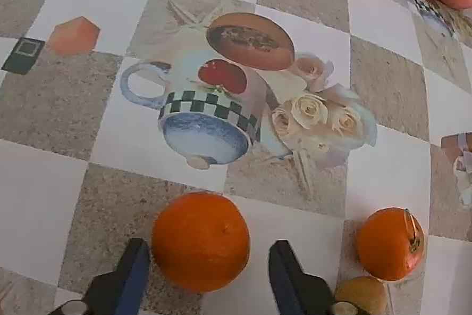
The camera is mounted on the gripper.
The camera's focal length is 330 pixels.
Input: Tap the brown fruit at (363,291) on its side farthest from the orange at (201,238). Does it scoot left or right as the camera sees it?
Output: left
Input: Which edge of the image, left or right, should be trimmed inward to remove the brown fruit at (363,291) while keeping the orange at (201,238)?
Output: right
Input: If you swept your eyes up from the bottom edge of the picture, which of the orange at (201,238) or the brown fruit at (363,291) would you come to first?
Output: the brown fruit
